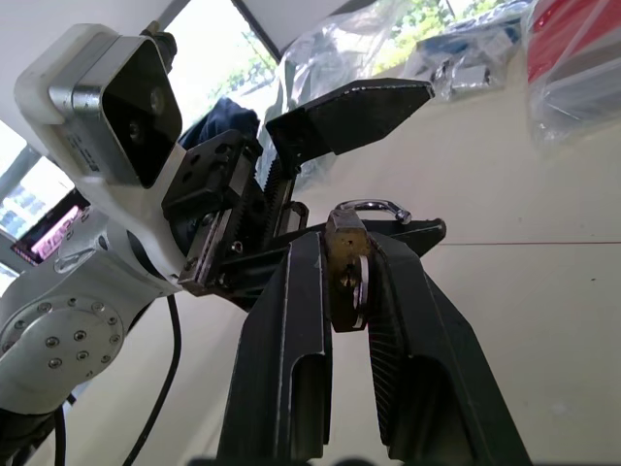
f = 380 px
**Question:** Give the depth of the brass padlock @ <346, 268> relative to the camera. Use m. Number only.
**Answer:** 0.088

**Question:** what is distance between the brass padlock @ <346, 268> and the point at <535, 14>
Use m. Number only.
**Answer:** 0.373

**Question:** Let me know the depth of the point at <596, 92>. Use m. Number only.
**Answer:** 0.256

